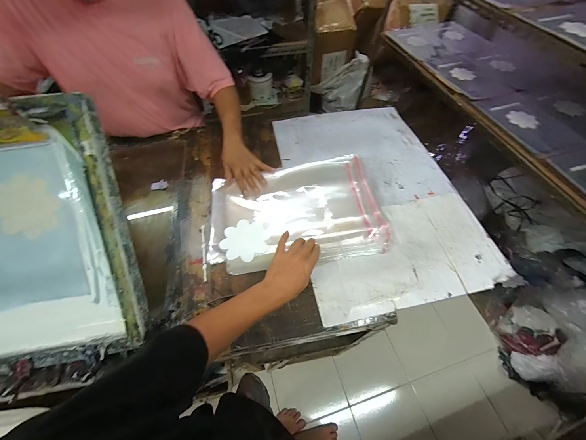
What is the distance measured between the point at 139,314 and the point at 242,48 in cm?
139.5

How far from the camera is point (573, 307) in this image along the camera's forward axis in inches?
45.99

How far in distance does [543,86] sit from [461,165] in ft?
2.00

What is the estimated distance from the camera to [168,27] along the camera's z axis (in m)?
0.70

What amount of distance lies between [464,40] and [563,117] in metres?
1.04

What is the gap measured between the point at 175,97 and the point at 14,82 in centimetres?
38.5

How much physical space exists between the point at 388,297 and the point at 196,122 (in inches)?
37.25

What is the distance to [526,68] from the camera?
4.064 ft

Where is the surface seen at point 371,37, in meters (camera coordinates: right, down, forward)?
(0.632, -1.474, 2.010)

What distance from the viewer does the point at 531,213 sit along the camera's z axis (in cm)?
146.2

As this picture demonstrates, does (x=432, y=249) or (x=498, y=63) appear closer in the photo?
(x=432, y=249)

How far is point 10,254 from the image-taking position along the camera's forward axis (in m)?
0.49

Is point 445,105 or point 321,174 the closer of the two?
point 321,174

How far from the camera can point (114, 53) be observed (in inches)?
28.83

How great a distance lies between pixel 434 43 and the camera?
1869 millimetres

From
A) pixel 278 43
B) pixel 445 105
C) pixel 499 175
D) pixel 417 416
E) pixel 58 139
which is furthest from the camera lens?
pixel 445 105

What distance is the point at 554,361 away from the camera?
43.20 inches

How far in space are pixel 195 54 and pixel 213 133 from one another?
0.785 feet

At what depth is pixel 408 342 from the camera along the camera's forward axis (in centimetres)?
122.0

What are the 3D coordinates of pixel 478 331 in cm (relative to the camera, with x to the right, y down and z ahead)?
(89.3, 53.5, 119.4)

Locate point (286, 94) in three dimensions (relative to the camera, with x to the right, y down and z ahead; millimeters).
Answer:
(-45, -858, 1702)

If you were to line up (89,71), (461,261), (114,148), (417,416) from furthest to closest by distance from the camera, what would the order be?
(417,416)
(114,148)
(89,71)
(461,261)

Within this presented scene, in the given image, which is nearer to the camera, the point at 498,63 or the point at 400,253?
the point at 400,253
